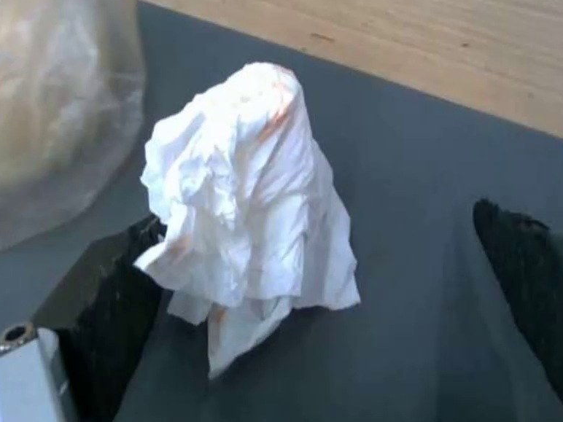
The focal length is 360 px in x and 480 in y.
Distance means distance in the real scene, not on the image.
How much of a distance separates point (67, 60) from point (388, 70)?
121mm

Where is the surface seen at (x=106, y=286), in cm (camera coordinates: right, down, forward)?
(-3.9, 1.3, 8.1)

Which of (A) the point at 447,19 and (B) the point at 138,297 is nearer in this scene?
(B) the point at 138,297

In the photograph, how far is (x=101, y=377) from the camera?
78mm

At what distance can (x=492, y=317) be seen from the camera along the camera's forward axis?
0.100m

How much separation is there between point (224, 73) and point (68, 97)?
58mm

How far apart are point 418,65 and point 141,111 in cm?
11.9

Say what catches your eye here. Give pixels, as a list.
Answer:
- crumpled white tissue (250, 192)

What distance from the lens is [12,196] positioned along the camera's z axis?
0.109 m

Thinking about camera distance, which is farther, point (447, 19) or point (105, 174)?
point (447, 19)

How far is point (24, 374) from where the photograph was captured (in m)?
0.065

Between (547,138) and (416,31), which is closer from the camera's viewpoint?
(547,138)

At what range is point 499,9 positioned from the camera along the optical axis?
0.192 metres

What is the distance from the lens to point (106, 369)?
80mm

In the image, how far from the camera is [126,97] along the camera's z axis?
4.97 inches

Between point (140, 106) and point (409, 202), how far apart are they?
9.9 cm

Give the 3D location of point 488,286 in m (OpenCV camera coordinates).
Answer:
(0.063, 0.017, 0.104)

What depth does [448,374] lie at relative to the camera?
9.2cm
